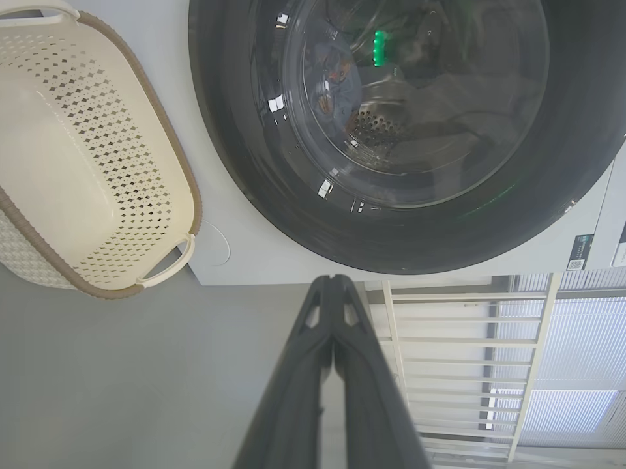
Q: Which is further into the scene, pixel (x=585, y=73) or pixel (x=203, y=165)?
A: Pixel (x=203, y=165).
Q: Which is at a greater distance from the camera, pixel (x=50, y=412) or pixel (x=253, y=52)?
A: Pixel (x=50, y=412).
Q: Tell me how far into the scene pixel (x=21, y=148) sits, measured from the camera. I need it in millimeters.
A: 402 millimeters.
